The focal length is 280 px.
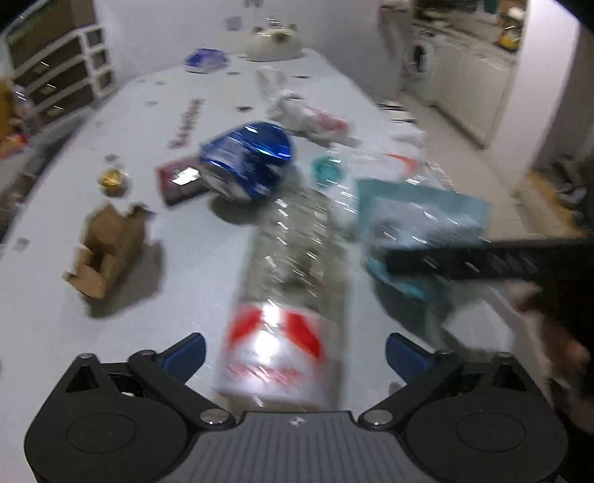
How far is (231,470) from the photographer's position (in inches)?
1.67

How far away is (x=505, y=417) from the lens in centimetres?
4.8

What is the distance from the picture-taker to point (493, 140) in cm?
151.0

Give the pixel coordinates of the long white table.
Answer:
(67, 316)

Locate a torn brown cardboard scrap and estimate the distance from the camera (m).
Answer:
[108, 249], 0.205 m

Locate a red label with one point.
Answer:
(303, 337)

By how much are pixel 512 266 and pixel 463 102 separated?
8.182ft

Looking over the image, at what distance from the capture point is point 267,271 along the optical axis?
14.5 centimetres

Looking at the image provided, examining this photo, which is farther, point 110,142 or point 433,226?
point 110,142

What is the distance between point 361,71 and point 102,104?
0.957 m

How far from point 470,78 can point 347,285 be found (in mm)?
2436

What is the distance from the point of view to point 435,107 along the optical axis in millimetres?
2144

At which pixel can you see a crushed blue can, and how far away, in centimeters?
(247, 162), 25.4 centimeters

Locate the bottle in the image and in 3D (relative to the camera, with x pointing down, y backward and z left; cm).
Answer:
(293, 260), at (-0.6, -14.7, 0.1)

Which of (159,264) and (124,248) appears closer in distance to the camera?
(124,248)

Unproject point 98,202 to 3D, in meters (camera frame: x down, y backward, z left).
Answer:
(-0.098, -0.308, 0.276)

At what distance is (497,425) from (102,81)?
1139mm

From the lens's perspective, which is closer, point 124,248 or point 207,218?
point 124,248

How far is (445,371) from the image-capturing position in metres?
0.080

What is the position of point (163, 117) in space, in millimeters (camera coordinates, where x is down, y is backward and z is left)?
(-309, -447, 265)

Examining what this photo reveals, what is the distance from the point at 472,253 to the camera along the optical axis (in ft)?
0.449

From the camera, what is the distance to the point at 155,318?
0.701ft
